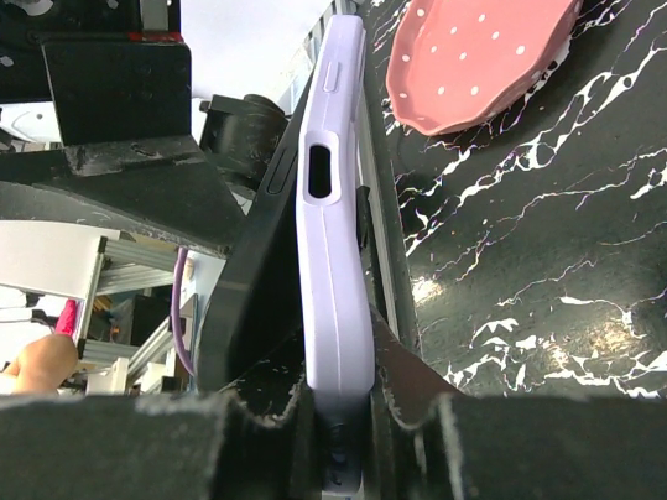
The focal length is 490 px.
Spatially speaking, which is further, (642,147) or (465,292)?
(465,292)

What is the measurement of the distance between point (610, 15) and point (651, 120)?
86 mm

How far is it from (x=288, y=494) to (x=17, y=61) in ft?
0.60

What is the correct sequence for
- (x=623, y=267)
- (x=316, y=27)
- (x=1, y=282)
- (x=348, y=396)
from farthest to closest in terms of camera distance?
(x=1, y=282)
(x=316, y=27)
(x=623, y=267)
(x=348, y=396)

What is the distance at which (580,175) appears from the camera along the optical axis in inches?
11.33

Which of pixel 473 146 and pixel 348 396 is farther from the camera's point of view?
pixel 473 146

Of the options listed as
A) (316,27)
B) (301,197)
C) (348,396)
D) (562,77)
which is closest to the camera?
(348,396)

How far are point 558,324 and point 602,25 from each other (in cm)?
19.4

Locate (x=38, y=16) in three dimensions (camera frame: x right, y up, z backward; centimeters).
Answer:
(-10.2, 8.1, -16.8)

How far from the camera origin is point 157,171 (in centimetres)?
18.1

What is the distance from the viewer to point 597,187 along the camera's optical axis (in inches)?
10.92

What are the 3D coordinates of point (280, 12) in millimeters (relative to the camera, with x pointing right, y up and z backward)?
(-75, 337, -684)

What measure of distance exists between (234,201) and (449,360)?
22.3cm

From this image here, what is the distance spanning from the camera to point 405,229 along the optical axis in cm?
41.6

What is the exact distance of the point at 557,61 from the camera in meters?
0.32

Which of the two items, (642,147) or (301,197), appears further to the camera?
(642,147)

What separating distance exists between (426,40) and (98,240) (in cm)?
215.7

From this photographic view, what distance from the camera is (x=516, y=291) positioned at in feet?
1.01

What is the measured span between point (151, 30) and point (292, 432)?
6.73 inches

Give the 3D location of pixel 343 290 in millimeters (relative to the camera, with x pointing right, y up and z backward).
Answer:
(2, -7, -89)

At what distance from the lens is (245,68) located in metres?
0.76

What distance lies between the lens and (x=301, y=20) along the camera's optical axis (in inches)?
27.44

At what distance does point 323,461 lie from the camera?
0.10 m
